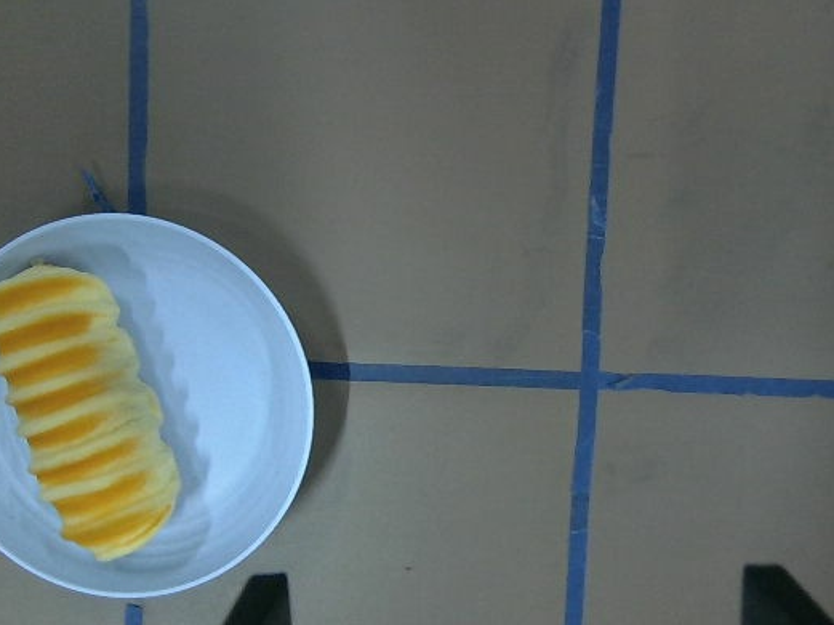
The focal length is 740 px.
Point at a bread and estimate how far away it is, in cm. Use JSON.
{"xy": [84, 409], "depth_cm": 36.5}
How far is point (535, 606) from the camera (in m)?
0.416
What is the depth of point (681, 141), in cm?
38.9
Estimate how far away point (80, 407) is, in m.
0.364
